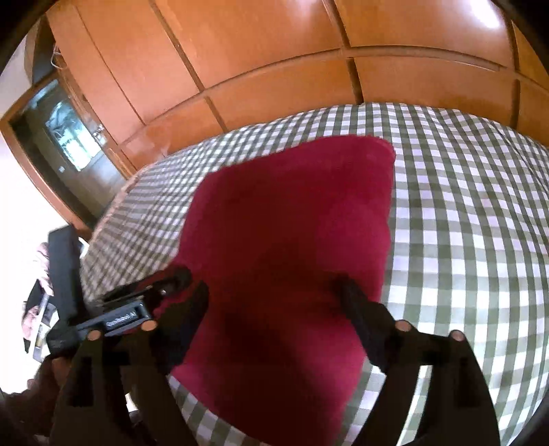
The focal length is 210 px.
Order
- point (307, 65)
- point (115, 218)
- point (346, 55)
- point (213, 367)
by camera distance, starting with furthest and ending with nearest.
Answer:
point (115, 218)
point (307, 65)
point (346, 55)
point (213, 367)

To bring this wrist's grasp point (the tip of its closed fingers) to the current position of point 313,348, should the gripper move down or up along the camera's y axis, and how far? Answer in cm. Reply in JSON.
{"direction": "down", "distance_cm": 2.7}

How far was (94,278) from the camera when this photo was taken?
37.8cm

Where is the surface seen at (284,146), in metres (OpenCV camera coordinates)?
(0.016, -0.139, 0.328)

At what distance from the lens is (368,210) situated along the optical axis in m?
0.149

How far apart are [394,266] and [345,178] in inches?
3.42

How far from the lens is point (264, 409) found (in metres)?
0.089

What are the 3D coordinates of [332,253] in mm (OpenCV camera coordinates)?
(38, 14, 137)

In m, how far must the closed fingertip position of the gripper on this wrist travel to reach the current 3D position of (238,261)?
0.045

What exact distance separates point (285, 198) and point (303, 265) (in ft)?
0.225

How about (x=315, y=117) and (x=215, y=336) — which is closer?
(x=215, y=336)

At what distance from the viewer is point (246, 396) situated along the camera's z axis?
9.6cm

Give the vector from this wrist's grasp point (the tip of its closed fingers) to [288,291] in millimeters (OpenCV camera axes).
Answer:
(8, 0, 1)

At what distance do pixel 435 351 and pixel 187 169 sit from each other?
507 millimetres

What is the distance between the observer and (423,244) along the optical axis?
0.517 feet

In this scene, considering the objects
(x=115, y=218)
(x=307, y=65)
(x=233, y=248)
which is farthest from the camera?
(x=115, y=218)

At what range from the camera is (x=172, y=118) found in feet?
1.941

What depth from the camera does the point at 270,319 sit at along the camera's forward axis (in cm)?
12.2

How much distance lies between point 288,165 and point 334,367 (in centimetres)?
18.4

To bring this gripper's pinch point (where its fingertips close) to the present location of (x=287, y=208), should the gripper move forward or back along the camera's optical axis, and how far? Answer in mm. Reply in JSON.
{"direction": "forward", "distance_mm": 45}

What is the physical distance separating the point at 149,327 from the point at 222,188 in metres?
0.186

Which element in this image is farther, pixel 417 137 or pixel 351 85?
pixel 351 85

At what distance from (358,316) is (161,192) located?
1.595 feet

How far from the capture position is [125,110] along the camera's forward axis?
0.601 meters

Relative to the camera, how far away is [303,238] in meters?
0.150

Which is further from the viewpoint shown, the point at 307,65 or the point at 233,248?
the point at 307,65

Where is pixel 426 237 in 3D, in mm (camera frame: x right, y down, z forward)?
(139, 5, 159)
